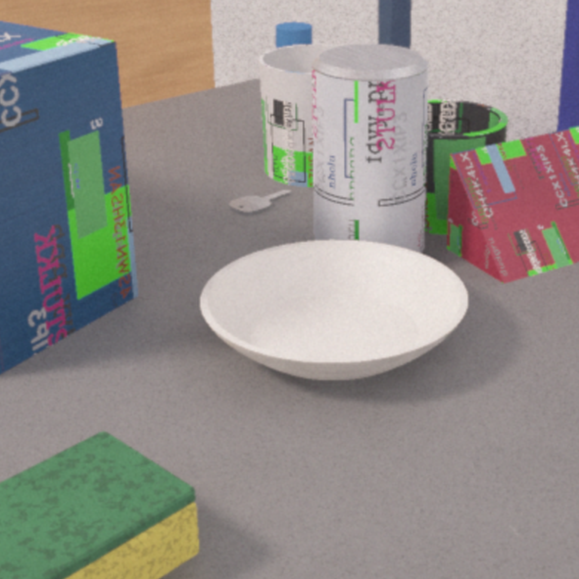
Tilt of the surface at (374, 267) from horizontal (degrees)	45
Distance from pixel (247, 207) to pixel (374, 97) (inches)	7
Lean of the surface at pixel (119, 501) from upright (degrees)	90
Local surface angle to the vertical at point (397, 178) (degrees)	0
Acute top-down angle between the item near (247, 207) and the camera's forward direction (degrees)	49
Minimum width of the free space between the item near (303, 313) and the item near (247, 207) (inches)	4
